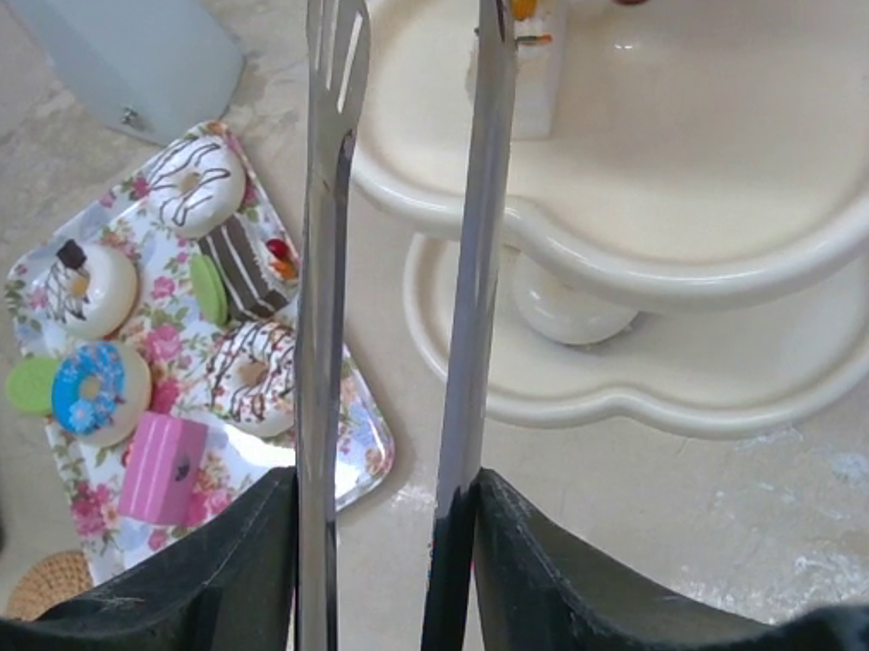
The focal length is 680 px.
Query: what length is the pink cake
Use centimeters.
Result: 6.4
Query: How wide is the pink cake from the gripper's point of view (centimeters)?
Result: 4.0
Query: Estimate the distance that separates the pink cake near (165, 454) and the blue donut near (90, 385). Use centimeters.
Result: 8.0
